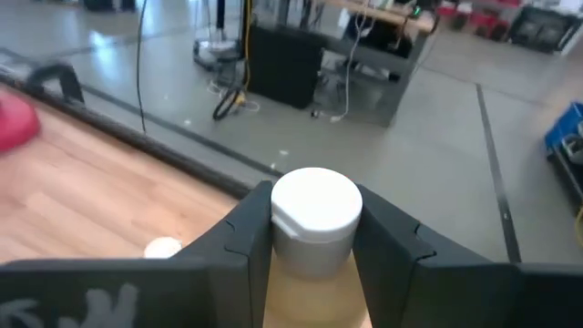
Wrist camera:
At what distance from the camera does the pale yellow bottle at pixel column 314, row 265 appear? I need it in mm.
~84mm
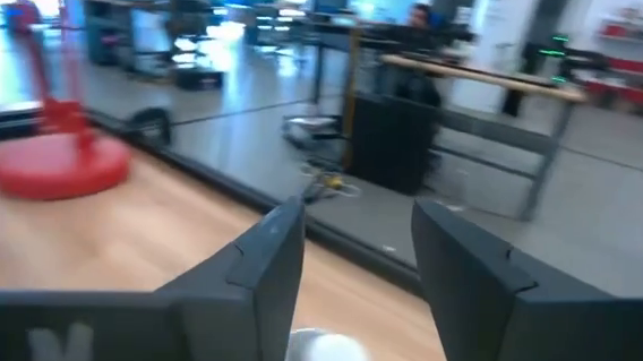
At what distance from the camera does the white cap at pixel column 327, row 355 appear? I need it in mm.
~158mm
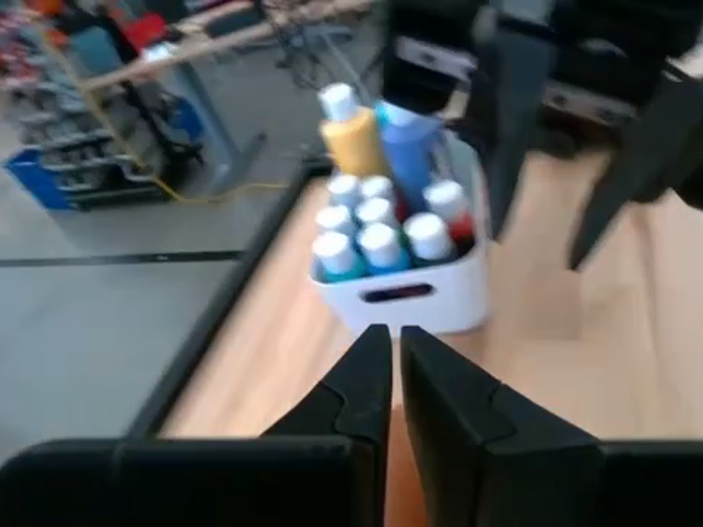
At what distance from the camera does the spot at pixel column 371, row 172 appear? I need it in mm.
~427mm
